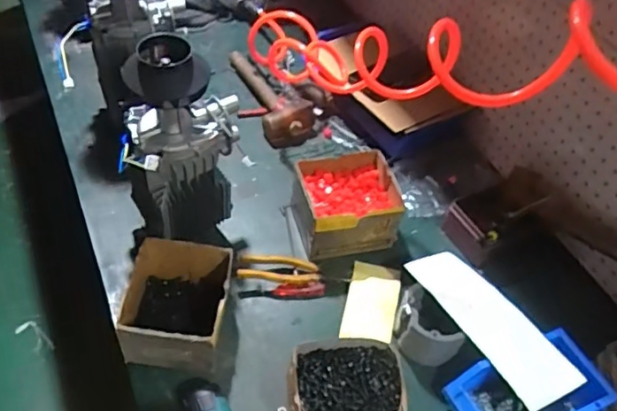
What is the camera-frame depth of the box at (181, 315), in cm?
78.6
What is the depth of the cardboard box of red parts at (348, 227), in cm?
92.3
